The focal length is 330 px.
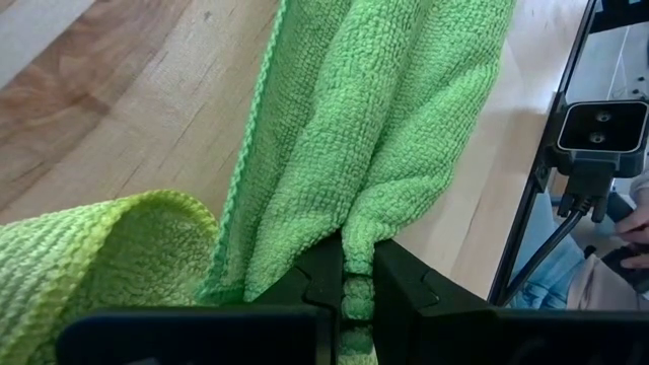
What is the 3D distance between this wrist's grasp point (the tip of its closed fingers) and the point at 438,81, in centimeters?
6.2

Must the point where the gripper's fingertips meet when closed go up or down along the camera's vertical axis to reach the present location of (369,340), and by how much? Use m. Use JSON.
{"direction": "down", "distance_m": 0.022}

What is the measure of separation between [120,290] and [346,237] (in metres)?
0.062

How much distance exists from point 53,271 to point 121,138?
0.040 meters

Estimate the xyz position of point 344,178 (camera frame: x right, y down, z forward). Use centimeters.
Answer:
(0.5, -0.2, 9.6)

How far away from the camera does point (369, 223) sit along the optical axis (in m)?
0.093

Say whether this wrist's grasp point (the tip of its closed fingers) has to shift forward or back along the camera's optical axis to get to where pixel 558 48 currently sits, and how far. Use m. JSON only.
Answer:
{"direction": "forward", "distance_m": 0.130}

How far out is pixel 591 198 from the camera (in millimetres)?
225

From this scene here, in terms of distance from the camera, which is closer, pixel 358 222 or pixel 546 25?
pixel 358 222

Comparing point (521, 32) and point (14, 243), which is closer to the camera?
point (14, 243)

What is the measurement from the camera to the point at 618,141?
8.37 inches

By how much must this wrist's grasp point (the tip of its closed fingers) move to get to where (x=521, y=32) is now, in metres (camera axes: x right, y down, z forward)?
(0.112, -0.115, 0.094)

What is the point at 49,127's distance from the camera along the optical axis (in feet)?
0.267

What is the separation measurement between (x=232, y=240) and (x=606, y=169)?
0.808 ft

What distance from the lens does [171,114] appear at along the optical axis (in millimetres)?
97

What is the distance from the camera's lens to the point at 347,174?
0.096 metres

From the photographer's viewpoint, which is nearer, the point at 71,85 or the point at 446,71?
the point at 71,85

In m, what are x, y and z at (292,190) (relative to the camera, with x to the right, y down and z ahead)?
(-0.010, 0.001, 0.095)

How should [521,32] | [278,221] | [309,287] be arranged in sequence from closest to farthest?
[309,287], [278,221], [521,32]

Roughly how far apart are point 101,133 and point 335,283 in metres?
0.074

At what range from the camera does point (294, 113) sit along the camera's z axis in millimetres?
104

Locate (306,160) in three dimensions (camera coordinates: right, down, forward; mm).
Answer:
(-6, -7, 97)

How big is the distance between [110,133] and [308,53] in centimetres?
6.3

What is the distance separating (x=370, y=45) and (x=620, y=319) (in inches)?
3.58

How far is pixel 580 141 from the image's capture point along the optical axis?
22.6cm

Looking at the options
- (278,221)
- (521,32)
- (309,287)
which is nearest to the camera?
(309,287)

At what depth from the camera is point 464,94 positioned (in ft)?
0.365
